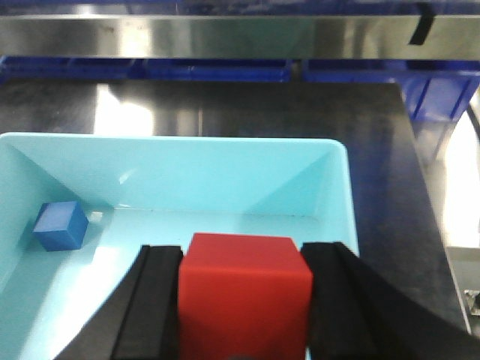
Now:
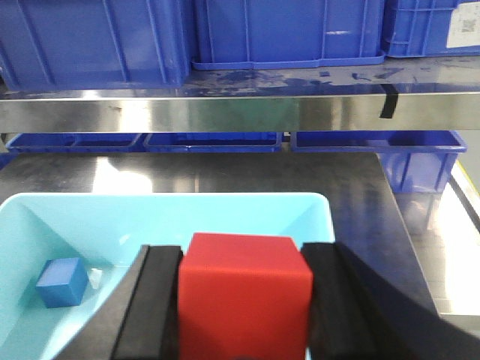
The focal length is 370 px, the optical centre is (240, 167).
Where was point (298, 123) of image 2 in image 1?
[313, 49]
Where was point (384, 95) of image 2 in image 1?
[417, 17]
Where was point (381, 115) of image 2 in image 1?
[410, 42]
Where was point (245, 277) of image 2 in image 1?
moved
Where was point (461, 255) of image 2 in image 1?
[469, 187]
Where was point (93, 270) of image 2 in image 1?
[92, 213]
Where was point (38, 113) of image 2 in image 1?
[23, 33]
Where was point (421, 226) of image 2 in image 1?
[429, 156]
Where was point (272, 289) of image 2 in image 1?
moved
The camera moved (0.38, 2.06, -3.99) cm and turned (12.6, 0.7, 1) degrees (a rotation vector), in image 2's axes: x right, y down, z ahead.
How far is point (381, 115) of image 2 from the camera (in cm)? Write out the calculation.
Match in image 1: (410, 42)
Lens distortion: small
Corrected for the turn = (410, 42) rotated by (-12.6, -0.7, -1) degrees = (395, 125)
Disparity in x = 395 - 381 = 14 px
Pixels from centre = 395 - 240 = 155 px
Depth = (focal length * move right - pixels from centre * move ahead) / disparity = (370 * 0.38 - 155 * (-3.99)) / 14 = (140.6 - (-618.45)) / 14 = 759.05 / 14 = 54.2 cm
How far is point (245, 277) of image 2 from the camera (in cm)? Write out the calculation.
Match in image 1: it moved, so can't triangulate
Estimated depth ~ 9.2 cm
